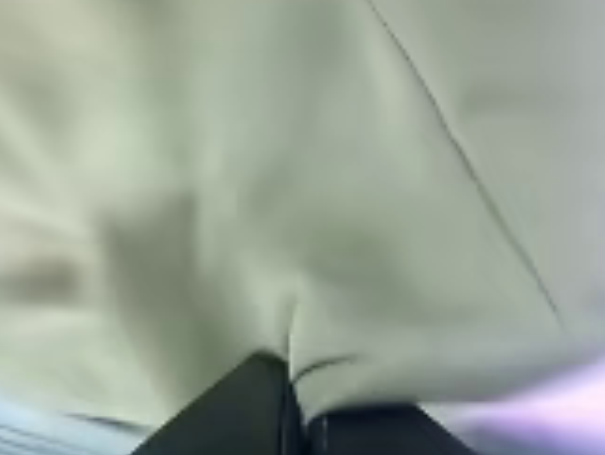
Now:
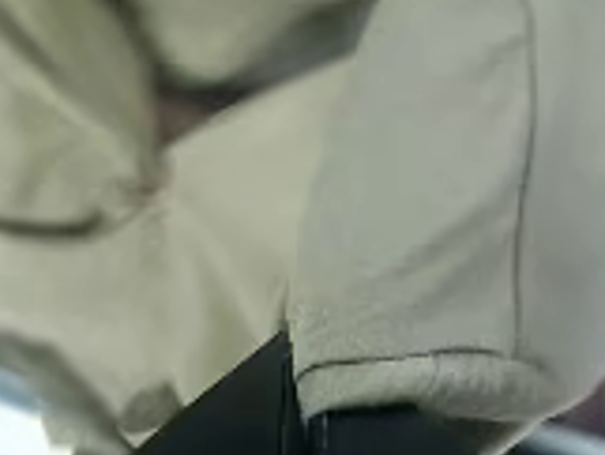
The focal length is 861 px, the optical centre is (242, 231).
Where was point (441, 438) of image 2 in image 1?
on the gripper
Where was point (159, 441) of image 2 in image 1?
on the gripper
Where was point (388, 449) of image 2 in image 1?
on the gripper
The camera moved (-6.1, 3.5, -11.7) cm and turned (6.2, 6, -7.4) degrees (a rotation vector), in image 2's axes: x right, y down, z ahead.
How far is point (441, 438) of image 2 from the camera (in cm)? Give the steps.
Same point in image 1: it moves with the camera, so can't triangulate
Depth ≈ 12.4 cm
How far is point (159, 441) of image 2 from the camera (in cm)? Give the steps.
Same point in image 1: it moves with the camera, so can't triangulate
Depth ≈ 12.0 cm
